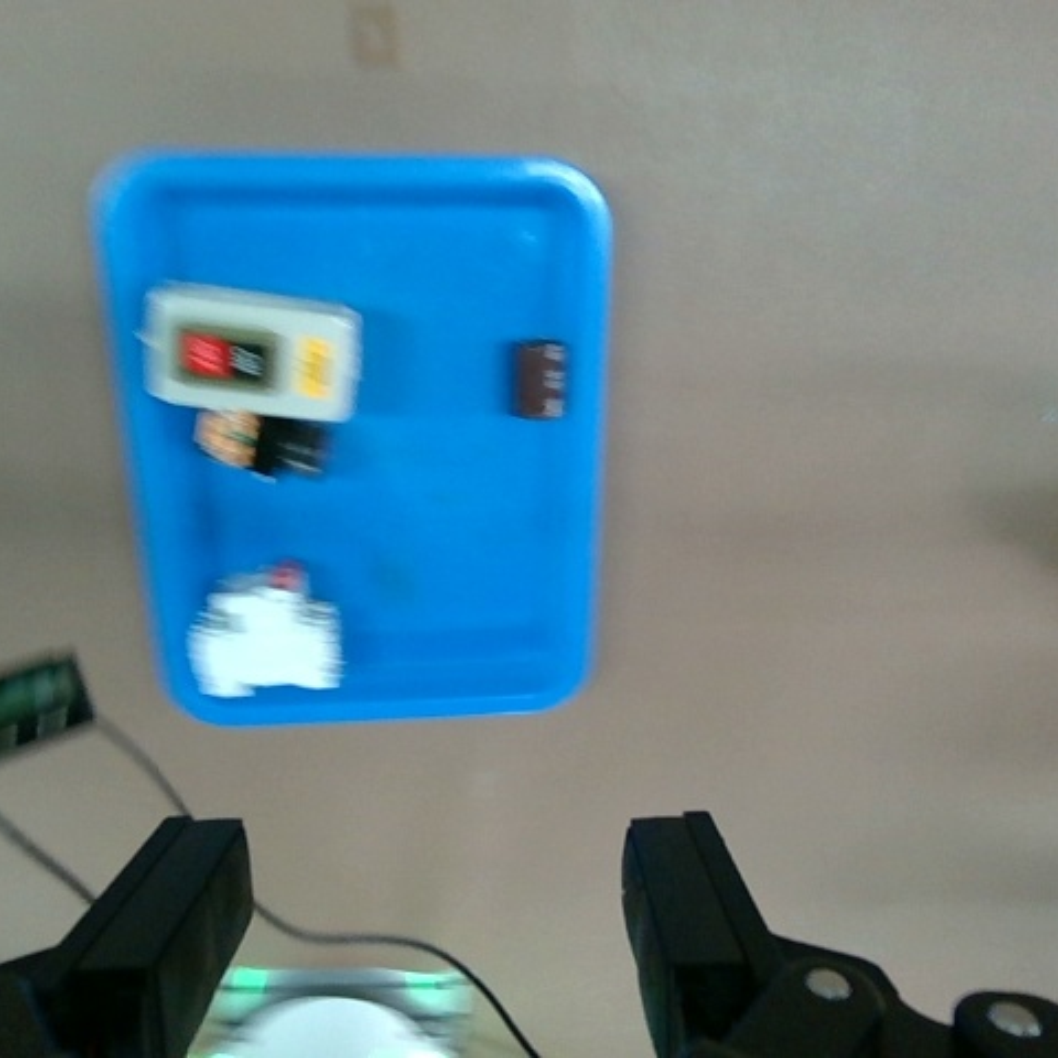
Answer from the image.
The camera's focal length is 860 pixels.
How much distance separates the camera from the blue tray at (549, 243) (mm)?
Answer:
around 475mm
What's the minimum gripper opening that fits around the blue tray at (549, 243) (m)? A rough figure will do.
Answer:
around 0.27m
